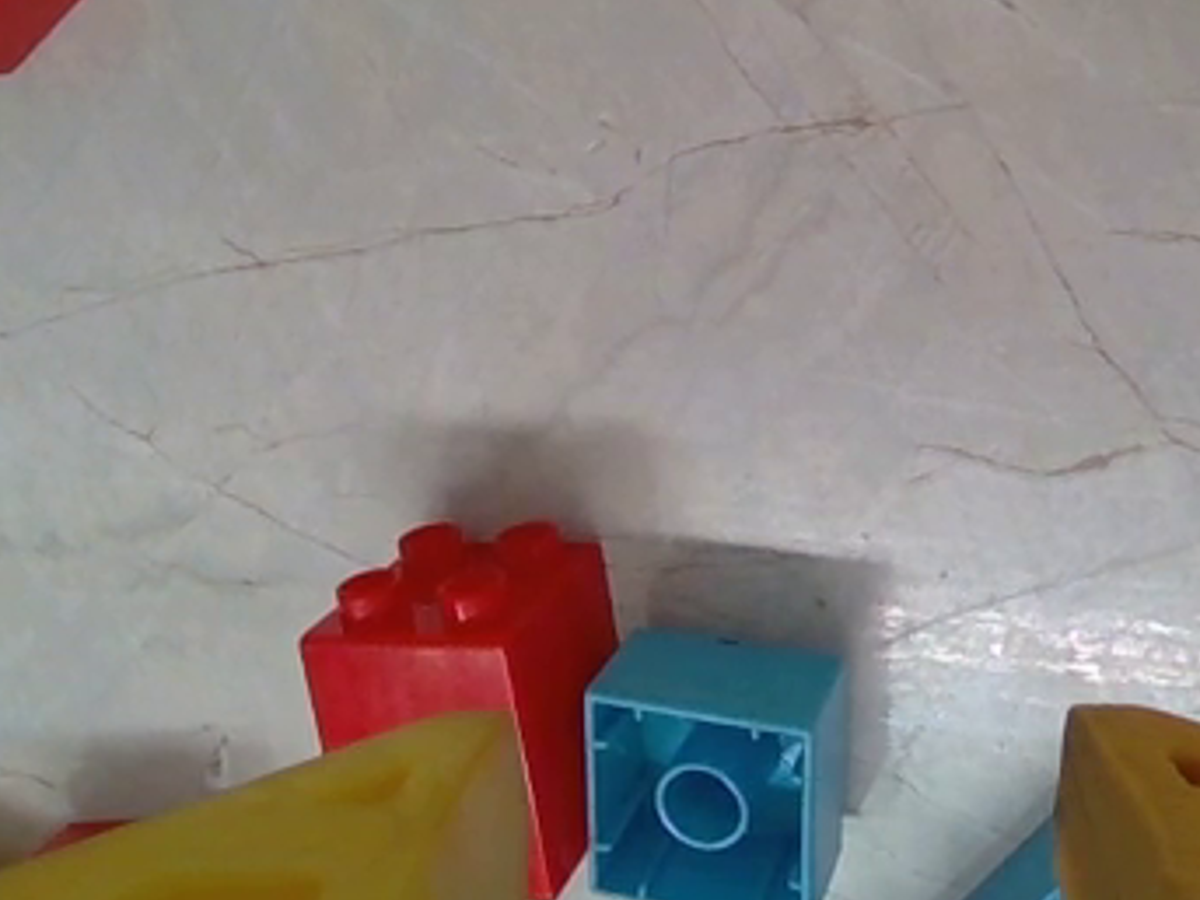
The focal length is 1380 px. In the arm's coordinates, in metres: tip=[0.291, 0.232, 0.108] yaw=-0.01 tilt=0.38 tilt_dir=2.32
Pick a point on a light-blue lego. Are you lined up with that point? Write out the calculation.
Light-blue lego: pixel (711, 779)
Where the gripper would land: (972, 403)
Error right in the image ≈ -0.034 m
Error up in the image ≈ -0.053 m
Image right, in the arm's axes = (cos(yaw), sin(yaw)) = (cos(-0.01), sin(-0.01)) = (1.000, -0.010)
Image up, in the arm's axes = (-sin(yaw), cos(yaw)) = (0.010, 1.000)
Move = error right * image right + error up * image up = -0.034 * (1.000, -0.010) + (-0.053) * (0.010, 1.000) = (-0.035, -0.053) m
Target = tip + move = (0.291, 0.232) + (-0.035, -0.053) = (0.256, 0.179) m
Distance to move = sqrt((-0.035)^2 + (-0.053)^2) = 0.064 m
Lined up (within 0.02 m)? 0.064 >= 0.02, so no
